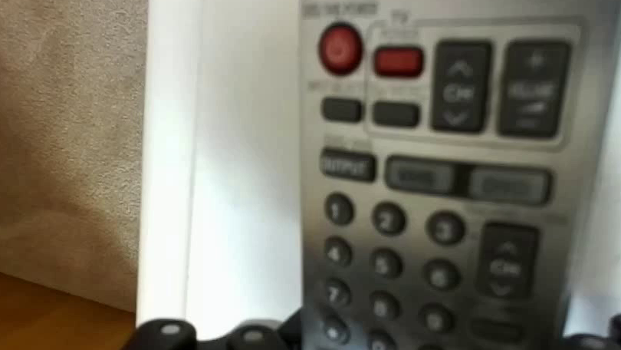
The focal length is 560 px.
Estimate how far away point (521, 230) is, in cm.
8.8
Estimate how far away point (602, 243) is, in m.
0.14
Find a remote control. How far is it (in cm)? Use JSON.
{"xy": [458, 53], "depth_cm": 8.5}
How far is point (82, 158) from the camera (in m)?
0.94
